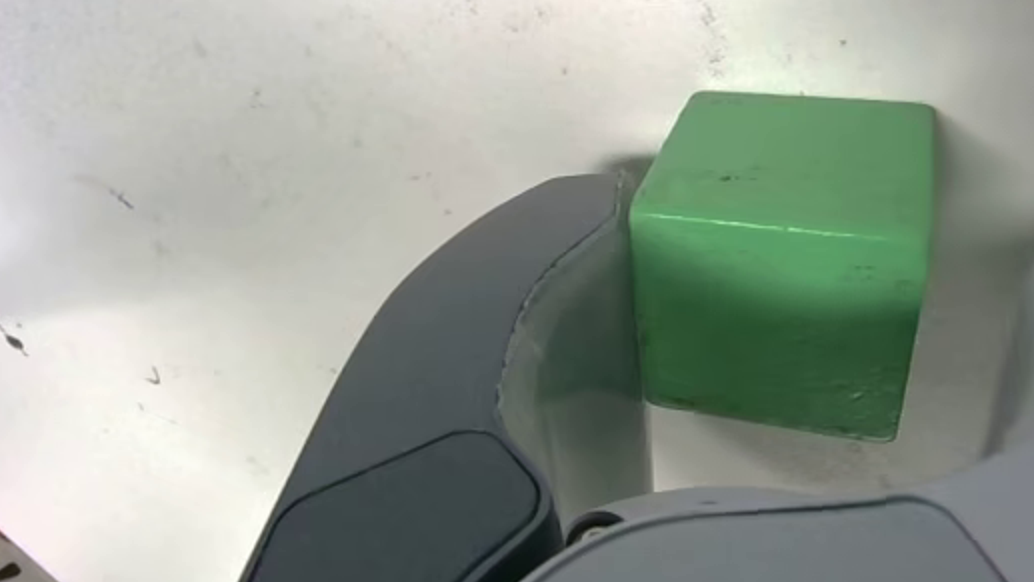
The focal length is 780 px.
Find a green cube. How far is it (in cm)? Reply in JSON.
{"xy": [783, 211], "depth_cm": 10.5}
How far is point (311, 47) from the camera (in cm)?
15.8
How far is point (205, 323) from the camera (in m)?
0.227
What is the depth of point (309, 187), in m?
0.182
